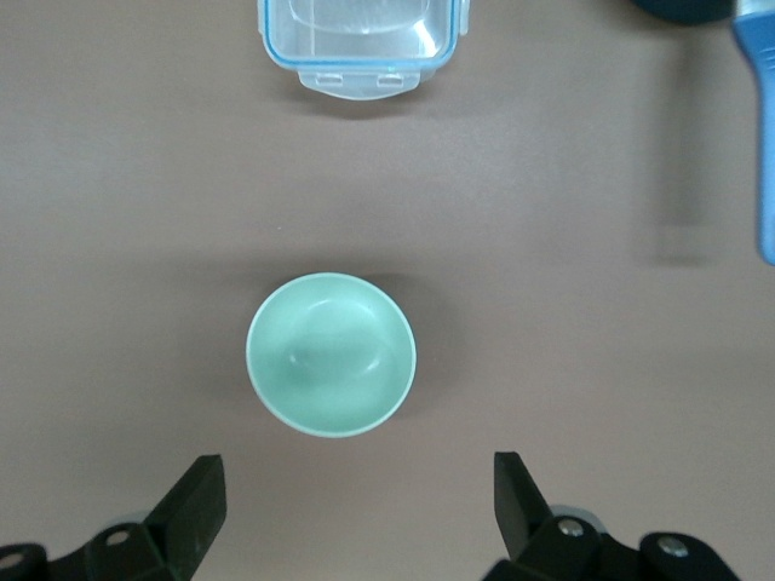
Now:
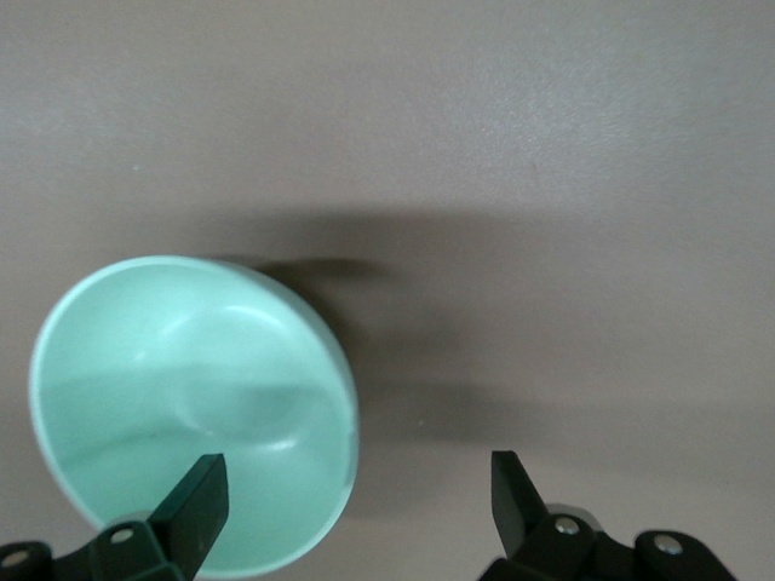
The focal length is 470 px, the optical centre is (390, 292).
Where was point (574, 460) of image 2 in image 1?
[516, 373]
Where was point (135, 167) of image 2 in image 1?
[280, 227]
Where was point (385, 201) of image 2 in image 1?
[418, 243]
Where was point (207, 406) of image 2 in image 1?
[317, 358]
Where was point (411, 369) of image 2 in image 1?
[431, 330]
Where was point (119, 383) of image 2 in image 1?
[273, 345]
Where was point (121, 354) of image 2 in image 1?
[276, 328]
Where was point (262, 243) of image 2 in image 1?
[351, 266]
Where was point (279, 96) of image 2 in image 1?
[363, 192]
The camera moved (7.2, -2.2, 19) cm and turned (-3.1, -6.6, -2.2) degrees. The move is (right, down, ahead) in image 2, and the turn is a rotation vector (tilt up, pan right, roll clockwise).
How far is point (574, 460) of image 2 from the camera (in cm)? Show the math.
Match in image 1: (516, 373)
Lens distortion: small
With the camera's turn undone = (516, 373) rotated by (3.1, 6.6, 2.2) degrees = (572, 356)
Shift in y = 356 - 460 = -104 px
Pixels from centre = 356 - 292 = 64 px
Depth = (focal length × move down - pixels from centre × move ahead) / shift = (470 × (-2.2) - 64 × 19) / (-104) = (-1034 - 1216) / (-104) = -2250 / (-104) = 21.6 cm
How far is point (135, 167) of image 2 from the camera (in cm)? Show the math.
Match in image 1: (280, 227)
Lens distortion: small
With the camera's turn undone = (280, 227) rotated by (3.1, 6.6, 2.2) degrees = (338, 199)
Shift in x = 338 - 135 = 203 px
Pixels from centre = 338 - 390 = -52 px
Depth = (focal length × move right - pixels from centre × move ahead) / shift = (470 × 7.2 - (-52) × 19) / 203 = (3384 - (-988)) / 203 = 4372 / 203 = 21.5 cm
